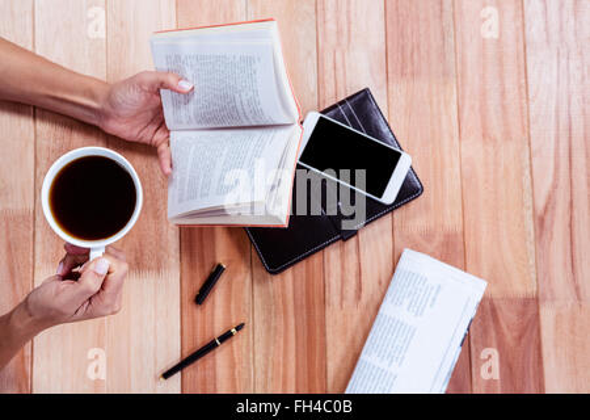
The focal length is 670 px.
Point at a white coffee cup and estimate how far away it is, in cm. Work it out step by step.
Pixel: (47, 188)
Edges: (83, 147), (96, 256)
Span in the image = sqrt((96 - 83)**2 + (256 - 147)**2) = 110 px
Actual span ~ 11.6 cm
Depth = focal length * actual span / span in the image = 670 * 11.6 / 110 = 70.7 cm
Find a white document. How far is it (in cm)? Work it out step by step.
Pixel: (417, 328)
Edges: (380, 393), (452, 267)
Span in the image = sqrt((452 - 380)**2 + (393 - 267)**2) = 145 px
Actual span ~ 18.0 cm
Depth = focal length * actual span / span in the image = 670 * 18.0 / 145 = 83.2 cm
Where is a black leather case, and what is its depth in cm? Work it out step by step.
Pixel: (331, 219)
Edges: (274, 273), (386, 120)
Span in the image = sqrt((386 - 274)**2 + (273 - 120)**2) = 190 px
Actual span ~ 23.6 cm
Depth = focal length * actual span / span in the image = 670 * 23.6 / 190 = 83.2 cm
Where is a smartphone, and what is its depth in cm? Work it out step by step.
Pixel: (353, 156)
Edges: (303, 131), (403, 181)
Span in the image = sqrt((403 - 303)**2 + (181 - 131)**2) = 112 px
Actual span ~ 13.8 cm
Depth = focal length * actual span / span in the image = 670 * 13.8 / 112 = 82.6 cm
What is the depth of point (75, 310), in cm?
72.2
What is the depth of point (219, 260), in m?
0.84
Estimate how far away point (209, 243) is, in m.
0.84
